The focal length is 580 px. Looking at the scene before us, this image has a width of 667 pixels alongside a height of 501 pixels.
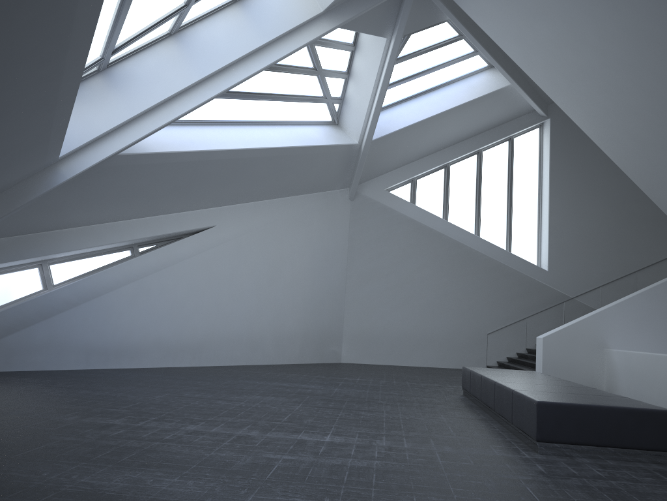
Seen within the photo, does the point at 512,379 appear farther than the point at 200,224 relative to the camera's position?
No

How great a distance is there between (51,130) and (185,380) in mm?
5299

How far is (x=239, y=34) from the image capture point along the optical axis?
11947 mm

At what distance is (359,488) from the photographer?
4.54m

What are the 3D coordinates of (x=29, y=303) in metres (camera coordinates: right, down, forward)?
(-5.97, 1.04, 11.35)

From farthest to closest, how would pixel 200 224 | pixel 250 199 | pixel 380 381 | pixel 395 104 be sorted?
pixel 395 104
pixel 250 199
pixel 200 224
pixel 380 381

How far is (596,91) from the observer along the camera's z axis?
40.3 ft

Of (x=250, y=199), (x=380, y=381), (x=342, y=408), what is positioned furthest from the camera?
(x=250, y=199)

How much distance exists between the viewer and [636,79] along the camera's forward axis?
1052 centimetres

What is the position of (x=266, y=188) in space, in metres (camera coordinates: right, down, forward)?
(-1.92, -1.77, 16.48)

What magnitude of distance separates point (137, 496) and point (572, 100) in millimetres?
13168

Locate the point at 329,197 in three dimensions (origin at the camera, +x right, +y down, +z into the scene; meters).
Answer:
(-0.12, -1.76, 19.20)

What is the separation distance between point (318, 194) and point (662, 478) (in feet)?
47.0

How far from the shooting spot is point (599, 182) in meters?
22.2

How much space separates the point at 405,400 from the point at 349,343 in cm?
930

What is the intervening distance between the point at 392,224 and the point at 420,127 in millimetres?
3443

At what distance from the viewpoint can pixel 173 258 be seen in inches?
554

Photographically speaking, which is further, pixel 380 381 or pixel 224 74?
pixel 380 381

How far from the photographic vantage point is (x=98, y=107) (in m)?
10.9

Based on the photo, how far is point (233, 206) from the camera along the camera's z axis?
15.9 meters

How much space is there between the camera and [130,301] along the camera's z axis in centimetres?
1305

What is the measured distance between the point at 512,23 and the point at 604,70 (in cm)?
244

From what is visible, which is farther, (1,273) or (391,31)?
(391,31)
